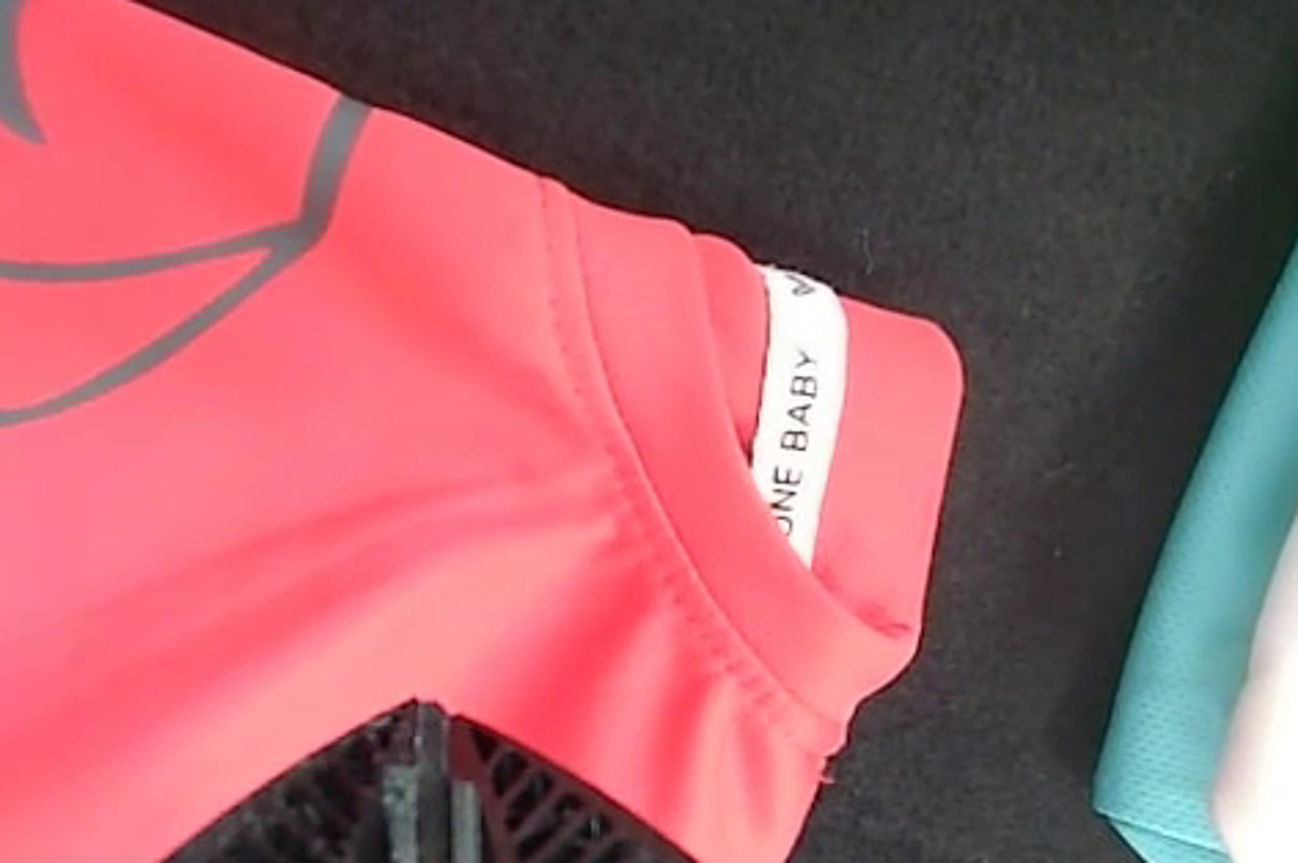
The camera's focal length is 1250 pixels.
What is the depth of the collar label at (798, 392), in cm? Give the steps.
Actual size ~ 3.7 cm
Endpoints: (790, 544), (806, 275)
Size in the image = sqrt((806 - 790)**2 + (544 - 275)**2) = 269 px
Distance from the camera = focal length * actual size / size in the image = 1250 * 3.7 / 269 = 17.2 cm
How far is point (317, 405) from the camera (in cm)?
16.9
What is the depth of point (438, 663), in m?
0.17
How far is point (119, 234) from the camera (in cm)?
16.5
